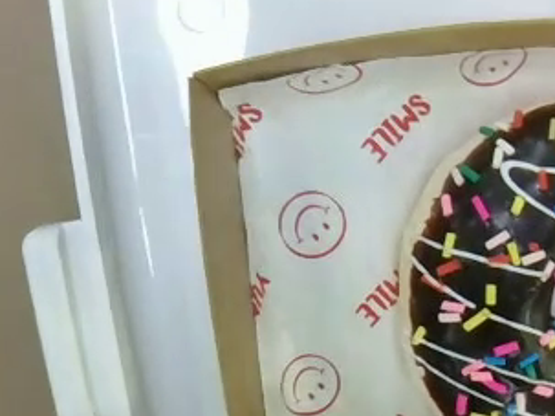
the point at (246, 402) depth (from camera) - 0.168 meters.
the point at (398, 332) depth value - 0.181 meters.
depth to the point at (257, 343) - 0.176 meters.
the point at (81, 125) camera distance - 0.158 meters.
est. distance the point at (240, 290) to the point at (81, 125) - 0.058 meters.
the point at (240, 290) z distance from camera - 0.171 meters.
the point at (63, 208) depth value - 0.182 meters.
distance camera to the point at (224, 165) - 0.166 meters.
